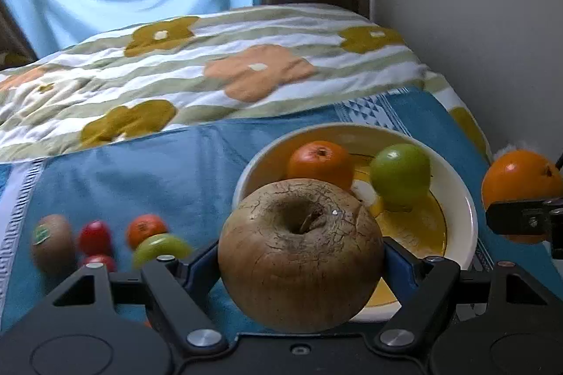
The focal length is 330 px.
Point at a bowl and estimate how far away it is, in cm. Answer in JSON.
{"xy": [466, 212], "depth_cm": 25.1}
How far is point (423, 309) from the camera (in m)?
0.071
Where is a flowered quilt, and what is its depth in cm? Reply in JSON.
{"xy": [218, 63], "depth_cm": 85.5}
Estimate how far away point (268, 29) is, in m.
1.005
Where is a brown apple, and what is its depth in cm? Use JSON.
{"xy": [301, 253], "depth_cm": 11.2}
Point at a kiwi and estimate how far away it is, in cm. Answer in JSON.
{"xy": [51, 242], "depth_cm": 21.4}
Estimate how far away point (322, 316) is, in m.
0.111
